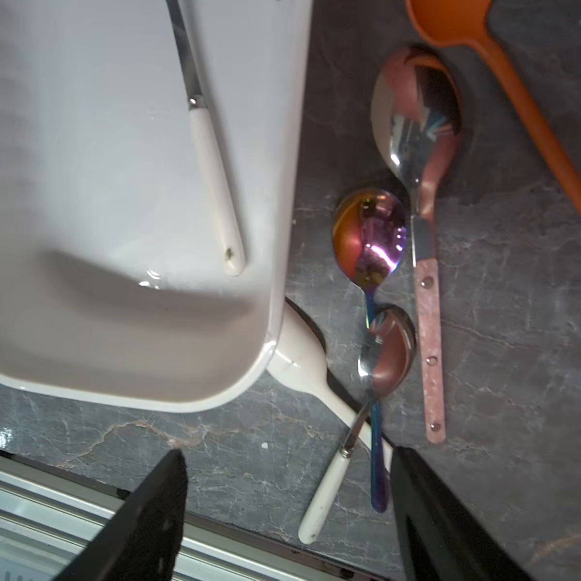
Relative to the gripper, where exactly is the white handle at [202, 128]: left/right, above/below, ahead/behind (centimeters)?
left: 4.4 cm, up: 8.1 cm, forward: 11.4 cm
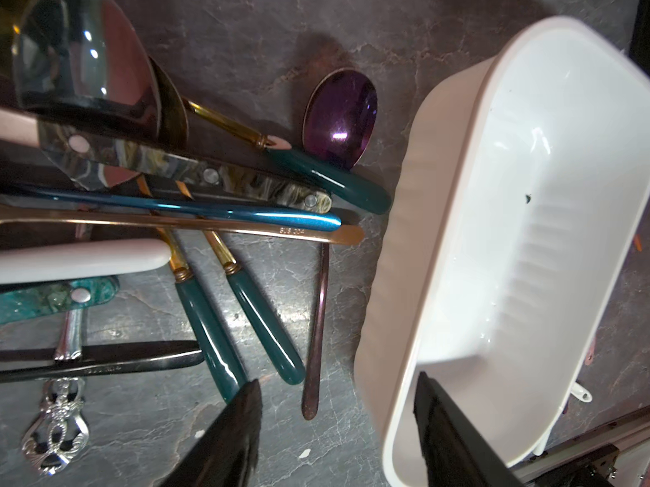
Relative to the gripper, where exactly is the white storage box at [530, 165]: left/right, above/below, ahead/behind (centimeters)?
right: 15.2 cm, up: 3.4 cm, forward: 16.0 cm
